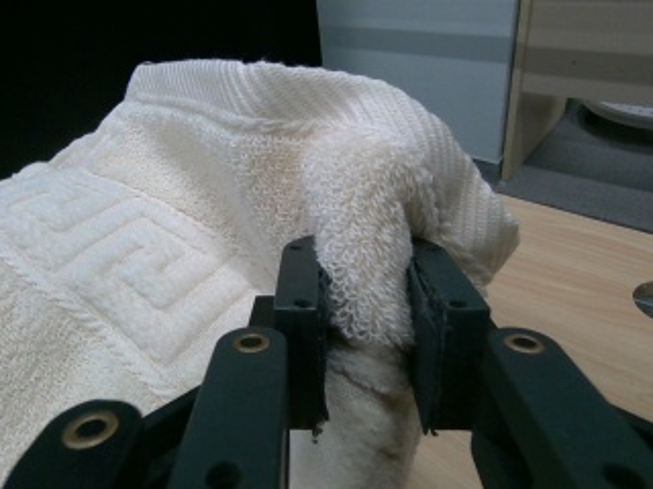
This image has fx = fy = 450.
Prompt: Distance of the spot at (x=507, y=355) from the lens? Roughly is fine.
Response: About 7 cm

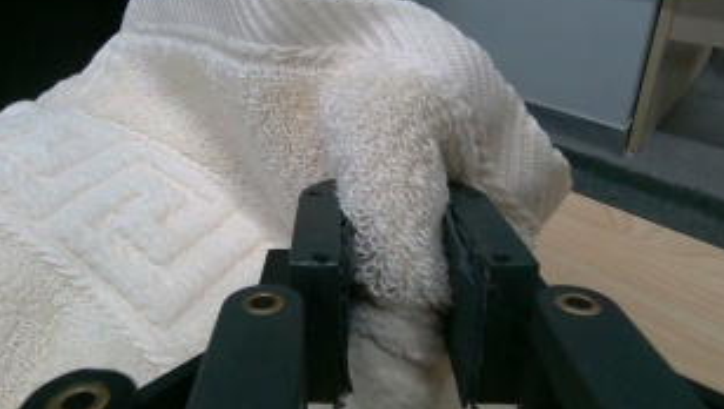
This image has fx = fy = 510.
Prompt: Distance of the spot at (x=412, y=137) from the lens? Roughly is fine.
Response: About 9 cm

